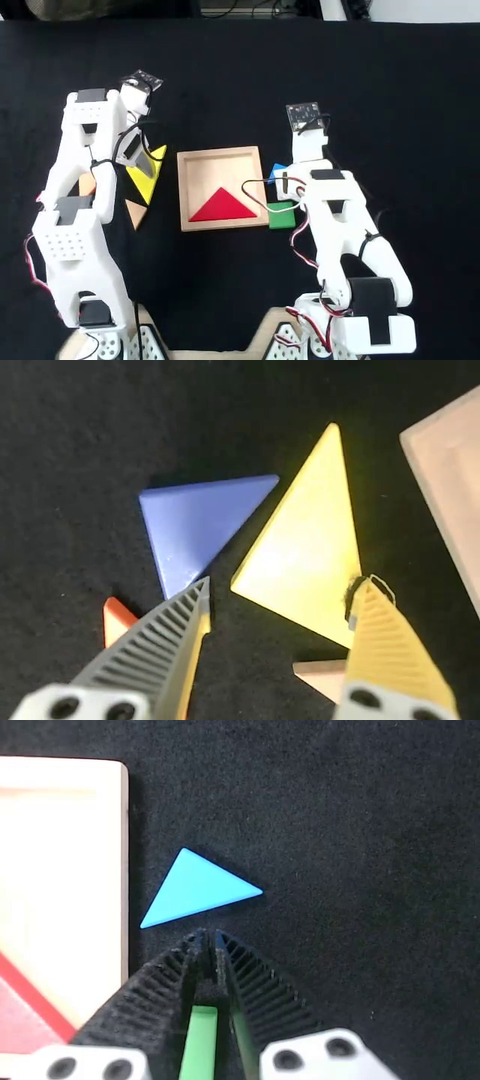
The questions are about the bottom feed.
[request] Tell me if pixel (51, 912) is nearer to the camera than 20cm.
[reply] Yes.
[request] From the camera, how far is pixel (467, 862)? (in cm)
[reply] Roughly 13.5cm.
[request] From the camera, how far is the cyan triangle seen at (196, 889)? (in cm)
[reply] Roughly 12.5cm.
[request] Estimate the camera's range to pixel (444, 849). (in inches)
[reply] Roughly 5.3in.
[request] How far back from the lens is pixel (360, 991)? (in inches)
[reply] Roughly 5.4in.
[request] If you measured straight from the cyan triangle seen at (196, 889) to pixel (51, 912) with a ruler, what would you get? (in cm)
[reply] Roughly 5.9cm.
